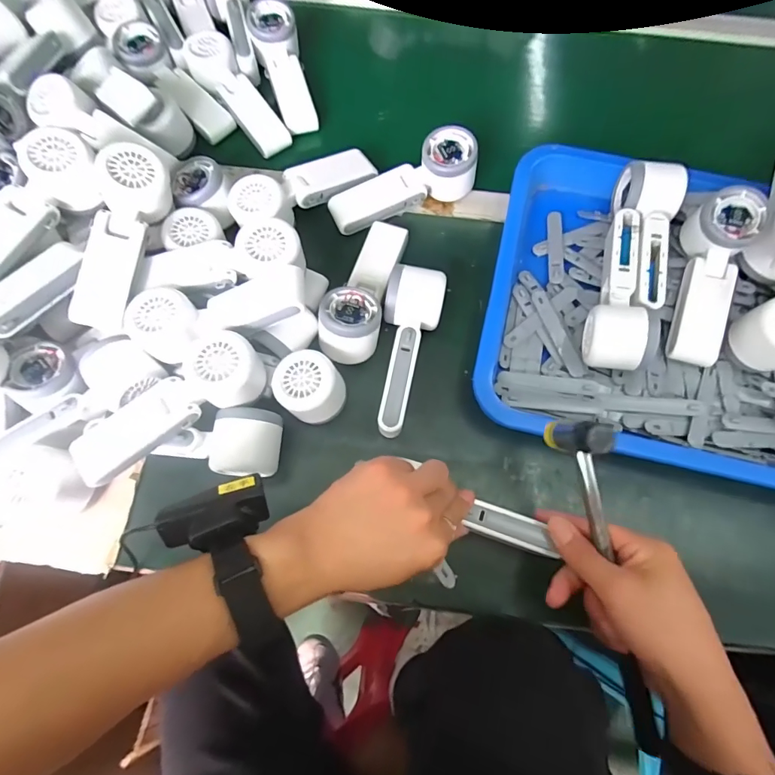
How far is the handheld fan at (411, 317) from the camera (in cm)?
41.9
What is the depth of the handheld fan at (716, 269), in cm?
43.2
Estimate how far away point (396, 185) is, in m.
0.448
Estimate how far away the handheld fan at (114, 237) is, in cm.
39.7
